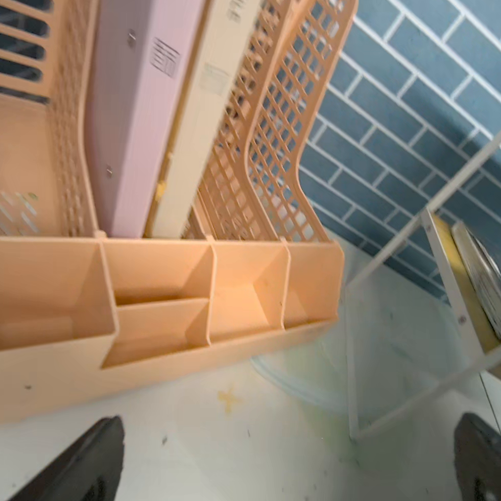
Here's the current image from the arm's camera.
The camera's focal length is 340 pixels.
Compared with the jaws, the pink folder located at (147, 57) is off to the left.
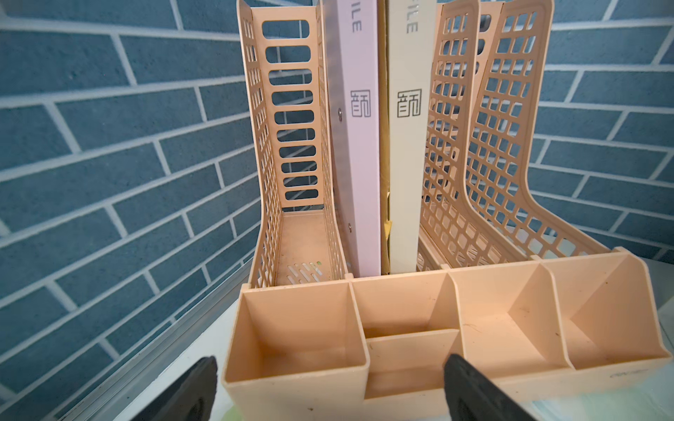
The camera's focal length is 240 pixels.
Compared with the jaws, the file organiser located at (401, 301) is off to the right.
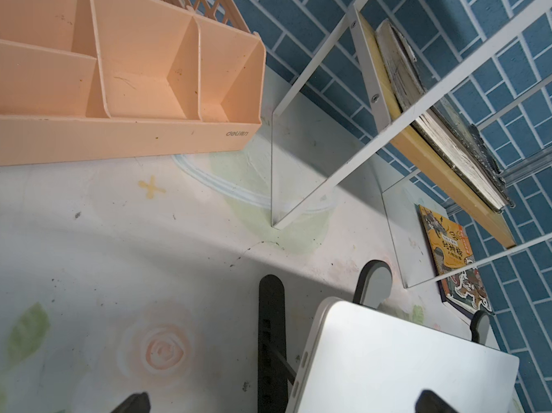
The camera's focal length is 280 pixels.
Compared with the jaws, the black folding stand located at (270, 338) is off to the left.
